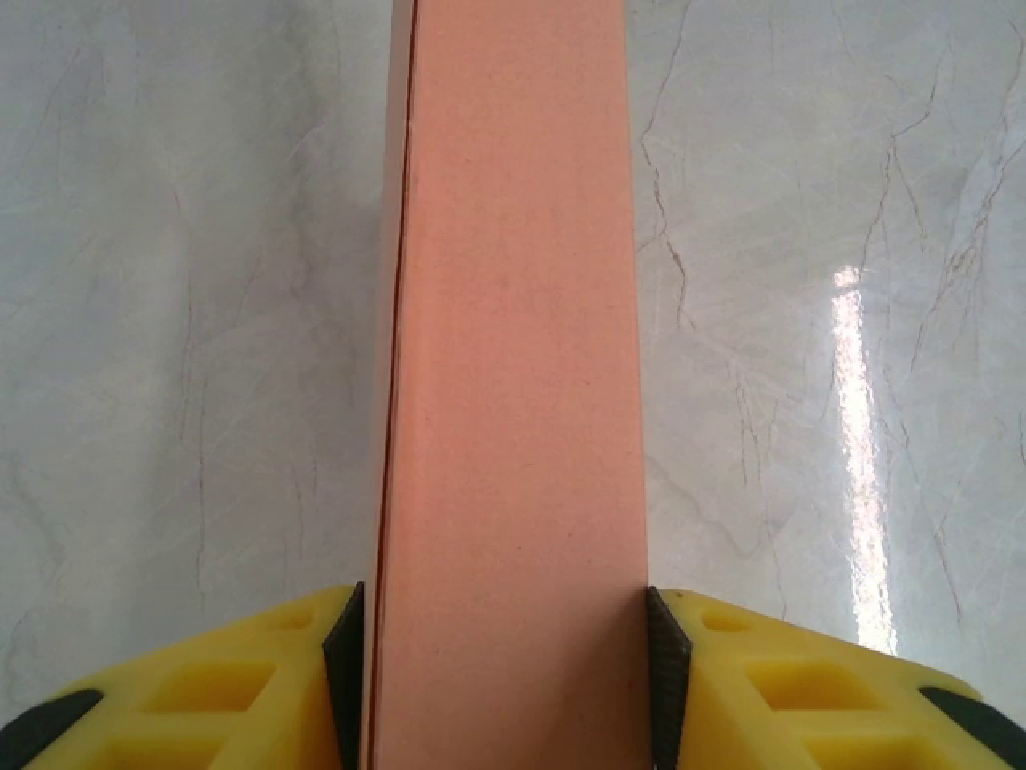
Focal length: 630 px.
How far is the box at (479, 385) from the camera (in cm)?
9.2
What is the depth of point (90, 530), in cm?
19.5
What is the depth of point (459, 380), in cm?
8.9
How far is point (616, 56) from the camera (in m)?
0.108
